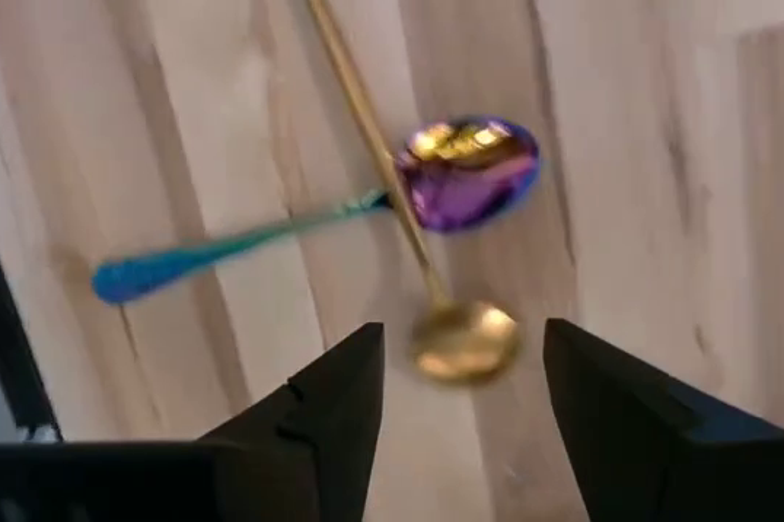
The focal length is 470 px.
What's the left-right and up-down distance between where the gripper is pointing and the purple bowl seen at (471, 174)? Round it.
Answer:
1 cm to the right, 3 cm up.
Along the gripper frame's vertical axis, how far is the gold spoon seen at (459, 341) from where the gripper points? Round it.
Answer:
3 cm down.
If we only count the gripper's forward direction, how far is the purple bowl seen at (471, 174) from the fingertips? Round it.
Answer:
6 cm.
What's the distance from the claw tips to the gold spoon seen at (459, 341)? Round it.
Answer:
7 cm.
